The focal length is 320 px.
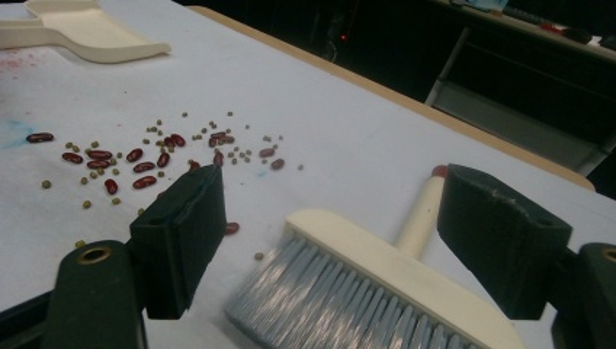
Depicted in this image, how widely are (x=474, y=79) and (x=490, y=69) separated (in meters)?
0.078

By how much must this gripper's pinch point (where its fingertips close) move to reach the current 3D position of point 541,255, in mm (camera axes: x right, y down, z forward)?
(41, 11, -46)

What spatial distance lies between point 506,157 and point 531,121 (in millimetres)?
1354

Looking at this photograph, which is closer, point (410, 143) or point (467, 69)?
point (410, 143)

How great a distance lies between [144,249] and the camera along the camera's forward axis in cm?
6.5

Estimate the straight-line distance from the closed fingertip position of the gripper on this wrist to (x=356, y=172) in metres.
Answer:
0.202

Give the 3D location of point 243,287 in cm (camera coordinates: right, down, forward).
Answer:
(-3.8, 6.8, 18.9)

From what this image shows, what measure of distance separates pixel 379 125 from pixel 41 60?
0.389m

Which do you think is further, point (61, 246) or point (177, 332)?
point (61, 246)

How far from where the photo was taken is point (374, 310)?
0.623ft

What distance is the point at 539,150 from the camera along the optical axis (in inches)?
59.55

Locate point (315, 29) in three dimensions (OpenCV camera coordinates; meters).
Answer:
(0.047, -0.790, 1.724)

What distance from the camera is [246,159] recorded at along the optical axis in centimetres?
28.8

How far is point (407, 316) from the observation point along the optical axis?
0.191 meters

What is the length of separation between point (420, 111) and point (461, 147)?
12.6 cm

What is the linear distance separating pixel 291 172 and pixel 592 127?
1671 mm

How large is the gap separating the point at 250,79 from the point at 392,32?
155.9 cm

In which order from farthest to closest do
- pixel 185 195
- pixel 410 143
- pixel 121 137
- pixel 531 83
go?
1. pixel 531 83
2. pixel 410 143
3. pixel 121 137
4. pixel 185 195

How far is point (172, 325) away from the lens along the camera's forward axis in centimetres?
16.8

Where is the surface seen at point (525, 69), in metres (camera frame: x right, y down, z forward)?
(0.978, -0.472, 1.408)

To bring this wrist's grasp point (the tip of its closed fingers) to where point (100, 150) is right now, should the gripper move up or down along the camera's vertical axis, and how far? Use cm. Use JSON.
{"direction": "up", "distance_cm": 2.6}

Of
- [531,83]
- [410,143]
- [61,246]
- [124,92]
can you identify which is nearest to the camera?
[61,246]

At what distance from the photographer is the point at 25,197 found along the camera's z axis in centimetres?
20.8

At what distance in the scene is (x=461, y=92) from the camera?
5.193 feet

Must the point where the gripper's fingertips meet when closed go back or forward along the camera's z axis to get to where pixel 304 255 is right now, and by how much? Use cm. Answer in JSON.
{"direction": "forward", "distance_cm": 9.9}

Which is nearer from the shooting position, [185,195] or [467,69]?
[185,195]

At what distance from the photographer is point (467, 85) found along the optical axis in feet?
5.104
